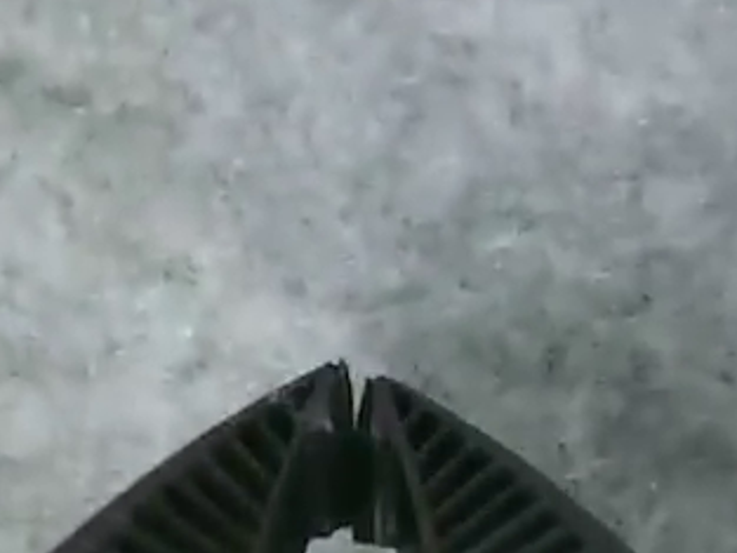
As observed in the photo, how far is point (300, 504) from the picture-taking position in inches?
4.51

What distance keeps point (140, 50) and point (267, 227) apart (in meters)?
0.030

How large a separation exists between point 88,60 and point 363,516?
70 millimetres

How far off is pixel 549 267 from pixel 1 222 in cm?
7.3

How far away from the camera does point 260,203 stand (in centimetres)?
13.9

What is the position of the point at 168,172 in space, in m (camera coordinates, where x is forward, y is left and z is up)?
(0.141, 0.026, 0.014)

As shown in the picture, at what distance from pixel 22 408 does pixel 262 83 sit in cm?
5.3

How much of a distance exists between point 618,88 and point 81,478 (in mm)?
85

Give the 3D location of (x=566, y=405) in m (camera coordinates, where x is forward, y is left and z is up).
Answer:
(0.133, -0.025, -0.016)

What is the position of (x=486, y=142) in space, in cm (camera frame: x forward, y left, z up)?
(13.6, -1.5, 1.7)

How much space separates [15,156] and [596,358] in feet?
0.265

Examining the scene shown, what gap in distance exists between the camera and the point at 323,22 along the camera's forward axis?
140 millimetres

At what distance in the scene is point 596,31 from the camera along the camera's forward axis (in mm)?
135

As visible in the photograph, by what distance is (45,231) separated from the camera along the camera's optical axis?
0.469 ft

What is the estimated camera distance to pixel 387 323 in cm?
13.6

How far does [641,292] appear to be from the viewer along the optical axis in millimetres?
133

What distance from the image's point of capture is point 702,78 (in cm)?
13.3

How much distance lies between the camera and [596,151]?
0.134m
